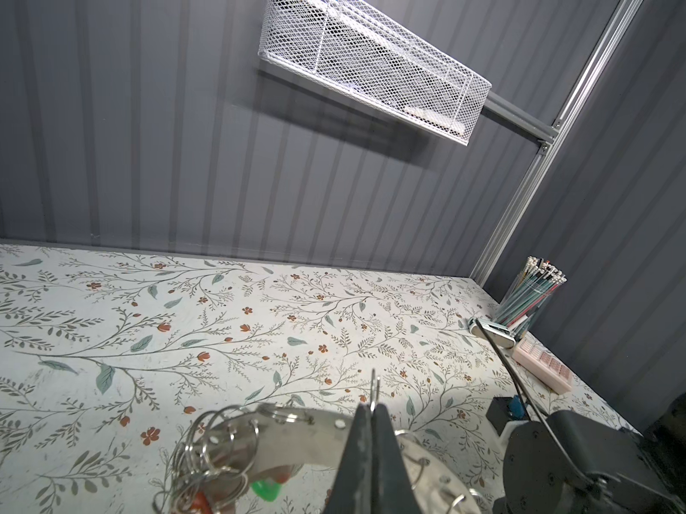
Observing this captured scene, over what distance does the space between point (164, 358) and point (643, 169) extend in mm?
974

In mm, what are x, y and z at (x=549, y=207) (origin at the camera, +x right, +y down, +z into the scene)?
(590, -131, 769)

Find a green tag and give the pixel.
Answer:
[265, 490]

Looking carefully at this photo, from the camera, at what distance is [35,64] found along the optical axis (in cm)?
43.4

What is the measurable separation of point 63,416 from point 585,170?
104.7 centimetres

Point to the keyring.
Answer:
[296, 430]

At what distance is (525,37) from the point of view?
1.996 ft

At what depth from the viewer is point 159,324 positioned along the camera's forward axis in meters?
0.436

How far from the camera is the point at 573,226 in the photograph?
28.00 inches

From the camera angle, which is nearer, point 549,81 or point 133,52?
point 133,52

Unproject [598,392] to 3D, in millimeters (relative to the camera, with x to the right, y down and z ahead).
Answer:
(612, 305, 634)

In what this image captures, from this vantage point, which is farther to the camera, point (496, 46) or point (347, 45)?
point (496, 46)

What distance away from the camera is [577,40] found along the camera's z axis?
650 millimetres

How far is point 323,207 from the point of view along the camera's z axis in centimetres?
66.9

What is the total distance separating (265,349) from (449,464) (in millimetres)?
298

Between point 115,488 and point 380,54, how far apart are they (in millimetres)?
580

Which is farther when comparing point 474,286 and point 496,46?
point 474,286

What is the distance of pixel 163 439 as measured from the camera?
0.318 metres

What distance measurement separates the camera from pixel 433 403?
45.1 cm
